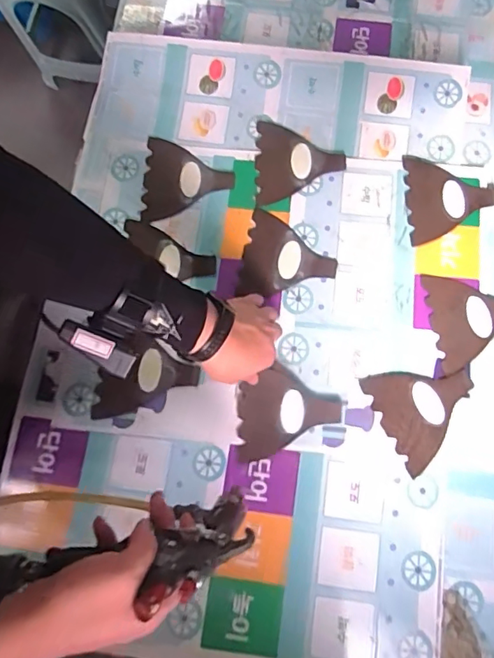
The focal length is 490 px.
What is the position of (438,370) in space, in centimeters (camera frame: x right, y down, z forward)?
(23.4, 4.6, 58.4)

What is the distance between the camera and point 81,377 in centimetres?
64.7

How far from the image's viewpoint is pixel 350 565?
1.935 feet

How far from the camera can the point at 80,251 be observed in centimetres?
41.2

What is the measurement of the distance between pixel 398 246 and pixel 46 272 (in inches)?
16.16

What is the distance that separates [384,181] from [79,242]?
40.0cm

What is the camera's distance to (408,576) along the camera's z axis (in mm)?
580

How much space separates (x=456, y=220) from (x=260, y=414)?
1.154 feet

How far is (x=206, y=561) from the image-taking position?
42.9 cm

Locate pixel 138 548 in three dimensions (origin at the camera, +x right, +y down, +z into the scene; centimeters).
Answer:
(-7.9, 16.1, 42.3)

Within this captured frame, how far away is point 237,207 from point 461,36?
421 mm

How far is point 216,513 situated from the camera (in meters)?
0.48

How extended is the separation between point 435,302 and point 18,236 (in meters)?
0.46

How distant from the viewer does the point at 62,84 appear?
5.029 feet

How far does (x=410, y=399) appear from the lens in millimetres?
588

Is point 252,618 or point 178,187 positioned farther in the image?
point 178,187

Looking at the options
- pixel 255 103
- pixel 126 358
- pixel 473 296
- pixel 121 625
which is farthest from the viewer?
pixel 255 103

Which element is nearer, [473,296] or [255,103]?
[473,296]

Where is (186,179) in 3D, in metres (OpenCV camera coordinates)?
(-0.082, -0.212, 0.659)

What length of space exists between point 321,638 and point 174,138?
0.63 metres

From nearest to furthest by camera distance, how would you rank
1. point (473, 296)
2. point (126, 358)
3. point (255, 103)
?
point (126, 358) → point (473, 296) → point (255, 103)

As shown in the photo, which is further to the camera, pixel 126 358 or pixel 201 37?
pixel 201 37

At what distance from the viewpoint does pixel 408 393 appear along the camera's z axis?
588 mm
